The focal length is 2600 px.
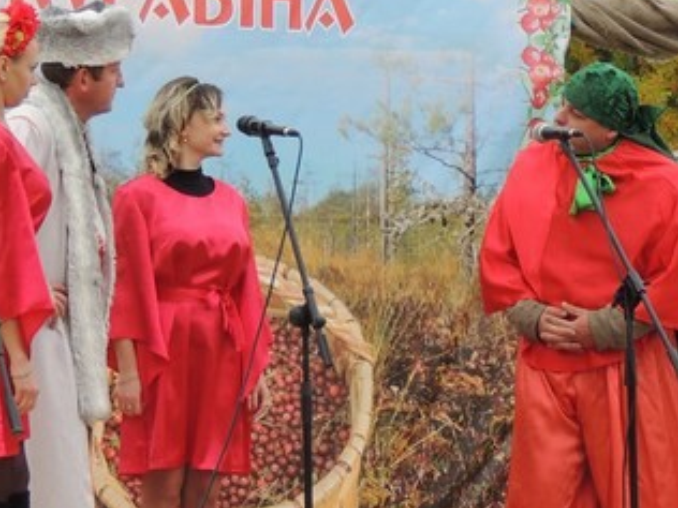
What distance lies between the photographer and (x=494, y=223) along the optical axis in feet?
22.5

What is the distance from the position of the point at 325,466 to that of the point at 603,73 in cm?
198

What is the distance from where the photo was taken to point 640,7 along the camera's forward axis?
9.06 m

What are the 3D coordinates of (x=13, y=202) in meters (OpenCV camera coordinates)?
(-0.72, -0.11, 5.83)

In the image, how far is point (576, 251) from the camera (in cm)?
675

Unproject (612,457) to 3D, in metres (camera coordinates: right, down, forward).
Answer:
(0.70, 0.52, 6.65)

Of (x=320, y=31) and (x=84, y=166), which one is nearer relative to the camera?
(x=84, y=166)

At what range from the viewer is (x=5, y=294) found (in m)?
5.82

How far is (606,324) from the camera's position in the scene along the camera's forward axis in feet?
21.7

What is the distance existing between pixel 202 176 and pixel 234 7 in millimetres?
1207

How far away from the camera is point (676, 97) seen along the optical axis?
80.3 feet

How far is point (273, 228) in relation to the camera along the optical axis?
8.08m

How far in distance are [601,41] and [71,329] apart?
3245 millimetres

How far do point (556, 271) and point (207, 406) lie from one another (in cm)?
97

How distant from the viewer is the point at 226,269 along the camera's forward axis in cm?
682

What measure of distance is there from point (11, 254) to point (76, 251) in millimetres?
499

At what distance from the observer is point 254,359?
6871 mm

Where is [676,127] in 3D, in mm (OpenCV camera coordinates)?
(3199, -1200, 24606)

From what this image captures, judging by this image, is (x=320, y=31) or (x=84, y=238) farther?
(x=320, y=31)

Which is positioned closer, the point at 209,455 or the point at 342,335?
the point at 209,455

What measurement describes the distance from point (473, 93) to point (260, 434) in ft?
4.21
